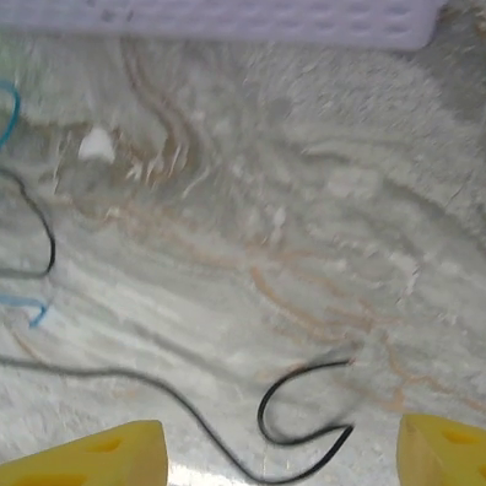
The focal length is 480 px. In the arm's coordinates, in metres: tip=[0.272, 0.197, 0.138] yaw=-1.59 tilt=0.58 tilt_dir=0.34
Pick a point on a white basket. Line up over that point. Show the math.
White basket: at (374, 5)
Spot straight below the gripper: (344, 363)
Offset right in the picture ≈ 0.021 m
Offset up in the picture ≈ 0.132 m
Picture right, in the arm's axes = (cos(yaw), sin(yaw)) = (cos(-1.59), sin(-1.59)) = (-0.019, -1.000)
Picture up, in the arm's axes = (-sin(yaw), cos(yaw)) = (1.000, -0.019)
Move = offset right * picture right + offset up * picture up = 0.021 * (-0.019, -1.000) + 0.132 * (1.000, -0.019) = (0.132, -0.024) m
Target = tip + move = (0.272, 0.197) + (0.132, -0.024) = (0.404, 0.173) m
Distance to move = sqrt(0.132^2 + (-0.024)^2) = 0.134 m
Lined up before moving (within 0.02 m)? 0.134 >= 0.02, so no
